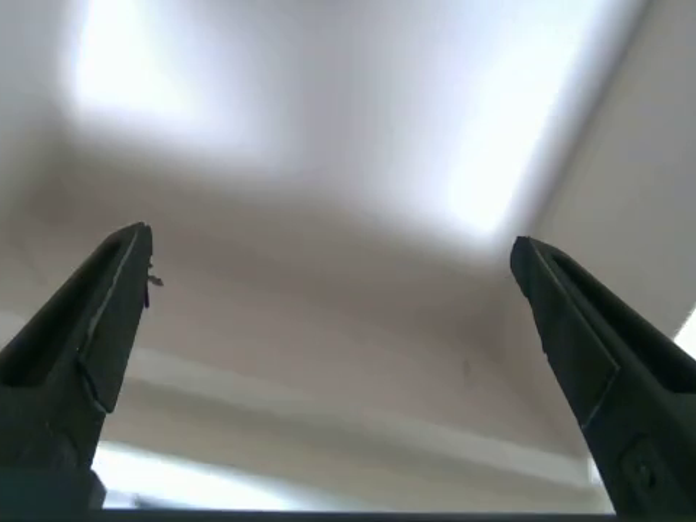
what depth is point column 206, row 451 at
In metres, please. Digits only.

0.183

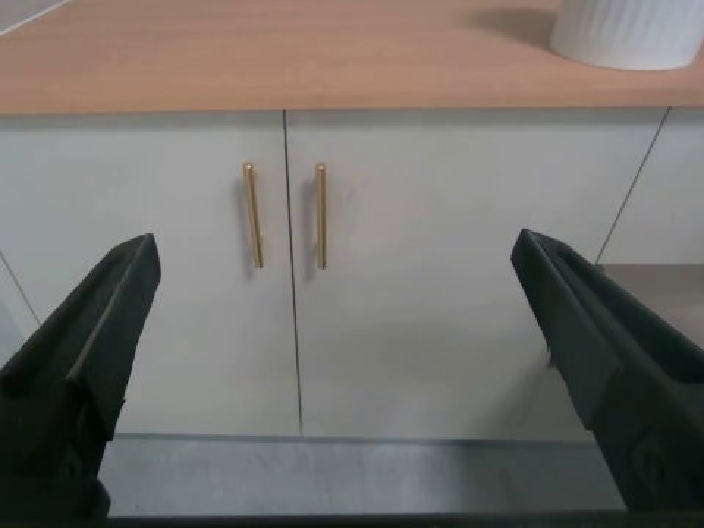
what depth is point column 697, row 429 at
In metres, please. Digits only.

0.073

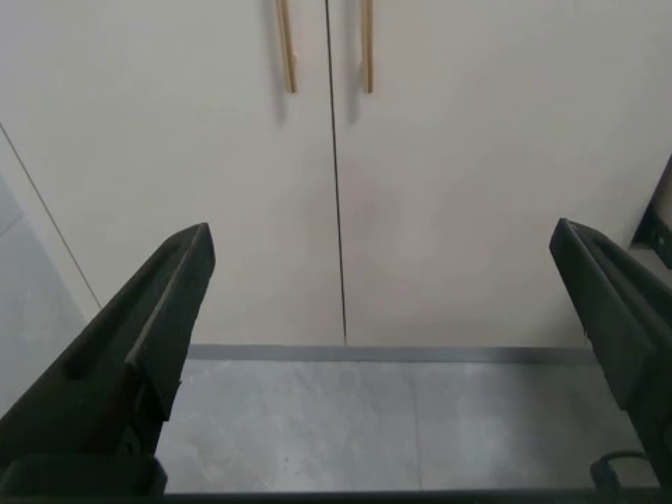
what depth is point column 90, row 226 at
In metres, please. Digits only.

0.654

